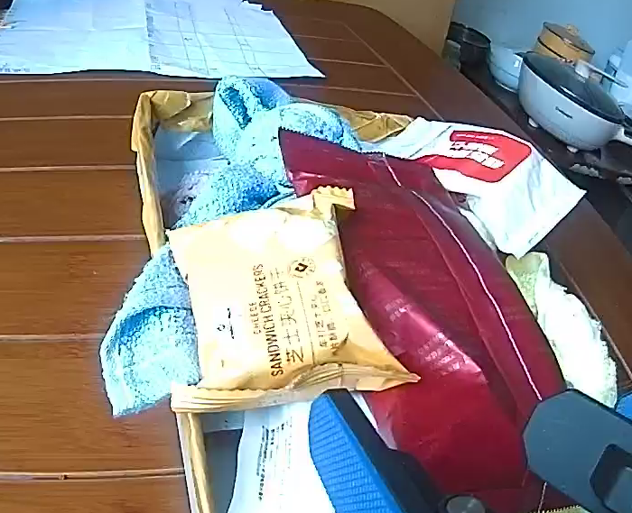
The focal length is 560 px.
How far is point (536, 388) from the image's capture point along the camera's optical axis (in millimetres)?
164

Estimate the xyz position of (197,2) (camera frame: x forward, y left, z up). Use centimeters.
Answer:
(57.6, 11.9, 28.9)

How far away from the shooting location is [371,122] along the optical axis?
349 mm

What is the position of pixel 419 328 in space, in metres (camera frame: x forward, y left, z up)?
(0.167, -0.032, -0.021)

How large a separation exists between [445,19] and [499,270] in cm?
73.6

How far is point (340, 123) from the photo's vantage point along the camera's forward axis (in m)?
0.265

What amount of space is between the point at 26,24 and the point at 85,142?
237 millimetres

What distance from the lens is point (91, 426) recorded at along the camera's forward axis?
18.5 centimetres

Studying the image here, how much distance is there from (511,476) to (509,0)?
1599 millimetres

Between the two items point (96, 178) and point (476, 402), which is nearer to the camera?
point (476, 402)

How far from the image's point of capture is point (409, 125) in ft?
1.147

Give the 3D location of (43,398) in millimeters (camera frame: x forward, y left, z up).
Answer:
(187, 100, -55)

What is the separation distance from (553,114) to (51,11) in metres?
1.025

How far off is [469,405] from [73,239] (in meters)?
0.200

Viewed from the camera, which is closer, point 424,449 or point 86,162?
point 424,449

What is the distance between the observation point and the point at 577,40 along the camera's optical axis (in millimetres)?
1353

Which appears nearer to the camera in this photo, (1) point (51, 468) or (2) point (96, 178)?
(1) point (51, 468)

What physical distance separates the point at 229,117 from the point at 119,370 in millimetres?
162

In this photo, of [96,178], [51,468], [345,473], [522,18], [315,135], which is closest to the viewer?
[345,473]

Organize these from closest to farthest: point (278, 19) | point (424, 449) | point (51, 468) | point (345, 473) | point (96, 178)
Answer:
1. point (345, 473)
2. point (424, 449)
3. point (51, 468)
4. point (96, 178)
5. point (278, 19)

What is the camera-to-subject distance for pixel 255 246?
0.548 ft

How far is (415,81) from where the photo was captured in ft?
1.756

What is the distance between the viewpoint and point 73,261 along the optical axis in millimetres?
243
